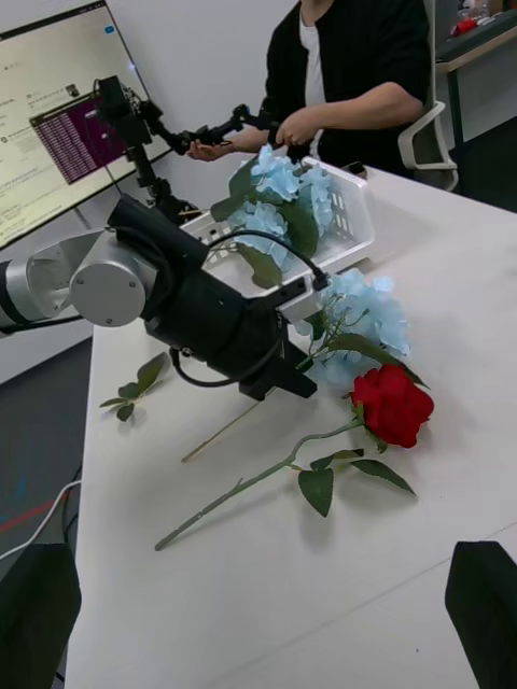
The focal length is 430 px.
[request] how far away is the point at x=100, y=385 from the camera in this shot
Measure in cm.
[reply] I'd estimate 72.2 cm.
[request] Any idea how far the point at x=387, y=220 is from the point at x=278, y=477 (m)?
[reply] My estimate is 0.533 m.
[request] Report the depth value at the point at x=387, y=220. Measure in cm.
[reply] It's roughly 76.4 cm from the lens.
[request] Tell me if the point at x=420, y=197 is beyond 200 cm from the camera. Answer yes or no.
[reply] no
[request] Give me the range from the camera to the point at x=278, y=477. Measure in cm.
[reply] 44.2 cm.
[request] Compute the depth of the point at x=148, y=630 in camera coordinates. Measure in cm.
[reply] Roughly 37.4 cm from the viewpoint.
